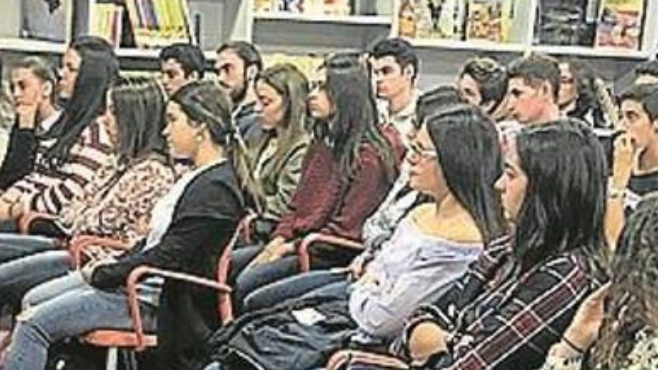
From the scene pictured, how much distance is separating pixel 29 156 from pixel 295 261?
1.18 m

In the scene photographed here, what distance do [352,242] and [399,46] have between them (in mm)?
1229

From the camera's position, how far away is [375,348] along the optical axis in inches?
127

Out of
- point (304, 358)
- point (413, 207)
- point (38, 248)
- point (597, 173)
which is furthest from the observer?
point (38, 248)

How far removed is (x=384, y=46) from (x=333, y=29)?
4.75ft

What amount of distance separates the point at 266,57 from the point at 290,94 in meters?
1.81

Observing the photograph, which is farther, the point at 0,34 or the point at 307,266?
the point at 0,34

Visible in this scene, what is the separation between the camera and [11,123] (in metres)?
5.49

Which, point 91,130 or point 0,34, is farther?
point 0,34

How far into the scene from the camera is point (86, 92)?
503 cm

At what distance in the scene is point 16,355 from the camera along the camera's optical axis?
12.9 feet

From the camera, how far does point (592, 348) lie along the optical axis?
2.61 metres

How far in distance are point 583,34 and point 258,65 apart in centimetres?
214

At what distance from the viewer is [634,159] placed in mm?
4847

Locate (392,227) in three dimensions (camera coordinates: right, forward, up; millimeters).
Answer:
(194, 4169, -131)

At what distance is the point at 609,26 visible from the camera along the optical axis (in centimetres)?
719

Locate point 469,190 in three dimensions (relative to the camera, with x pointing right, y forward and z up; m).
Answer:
(0.33, 3.19, -0.01)

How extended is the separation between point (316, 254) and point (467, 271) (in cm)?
150

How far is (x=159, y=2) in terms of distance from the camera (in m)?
6.40

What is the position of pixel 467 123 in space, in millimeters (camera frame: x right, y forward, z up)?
(321, 3190, 141)

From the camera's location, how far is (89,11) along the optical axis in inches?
244

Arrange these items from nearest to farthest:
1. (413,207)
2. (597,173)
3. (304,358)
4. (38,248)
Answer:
(597,173) → (304,358) → (413,207) → (38,248)

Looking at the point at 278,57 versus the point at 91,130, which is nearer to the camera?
the point at 91,130
